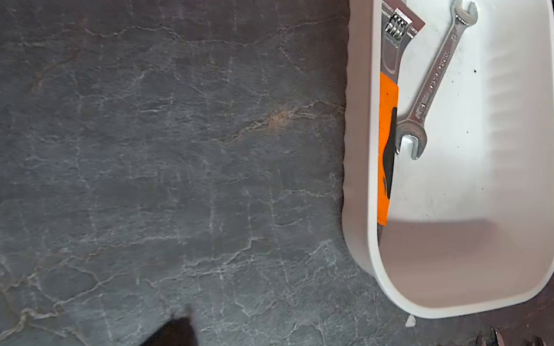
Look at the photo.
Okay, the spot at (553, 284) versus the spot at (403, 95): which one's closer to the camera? spot at (403, 95)
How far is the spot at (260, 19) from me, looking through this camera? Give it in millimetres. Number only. 270
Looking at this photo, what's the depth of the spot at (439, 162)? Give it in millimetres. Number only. 302
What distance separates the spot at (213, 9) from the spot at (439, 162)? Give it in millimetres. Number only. 196
